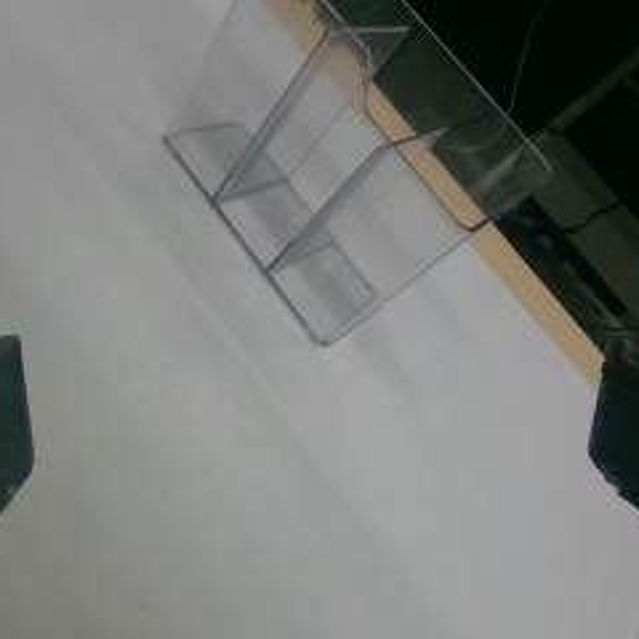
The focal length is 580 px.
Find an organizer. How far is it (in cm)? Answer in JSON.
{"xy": [336, 115], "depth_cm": 20.6}
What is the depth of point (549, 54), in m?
1.46
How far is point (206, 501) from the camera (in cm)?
19.0
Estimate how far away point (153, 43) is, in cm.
30.8
